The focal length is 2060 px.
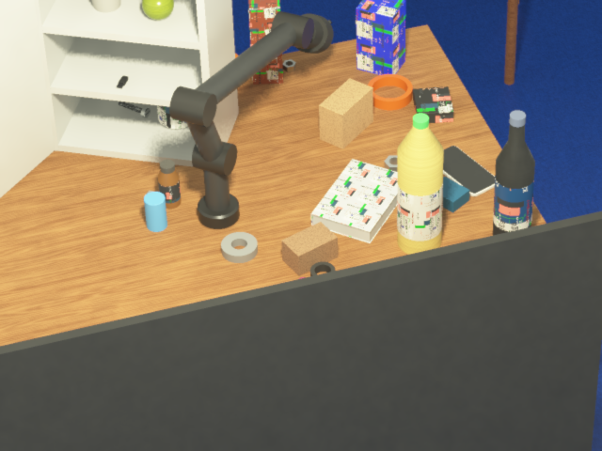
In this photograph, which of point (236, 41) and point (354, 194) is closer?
point (354, 194)

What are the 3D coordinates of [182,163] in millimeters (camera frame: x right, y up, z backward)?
(-245, 130, -4282)

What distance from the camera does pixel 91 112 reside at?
14.454 ft

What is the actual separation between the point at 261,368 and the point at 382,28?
983 millimetres

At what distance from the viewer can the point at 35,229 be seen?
4.147 meters

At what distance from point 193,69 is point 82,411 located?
881 mm

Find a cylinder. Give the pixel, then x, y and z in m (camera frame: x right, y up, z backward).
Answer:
(155, 211), at (-0.289, 0.027, -4.095)

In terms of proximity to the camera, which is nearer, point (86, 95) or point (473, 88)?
point (86, 95)

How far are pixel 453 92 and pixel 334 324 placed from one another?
89.3 centimetres

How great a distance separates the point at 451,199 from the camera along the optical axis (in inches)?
162.82

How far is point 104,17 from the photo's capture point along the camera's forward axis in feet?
13.583

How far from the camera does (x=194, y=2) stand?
13.682ft

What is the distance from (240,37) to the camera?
5889 mm

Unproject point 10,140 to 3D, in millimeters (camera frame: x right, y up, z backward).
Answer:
(-589, 173, -4182)

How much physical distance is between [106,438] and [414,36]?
1.326 m

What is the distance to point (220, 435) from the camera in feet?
12.578

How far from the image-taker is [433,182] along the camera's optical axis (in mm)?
3938

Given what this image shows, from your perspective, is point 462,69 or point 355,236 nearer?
point 355,236
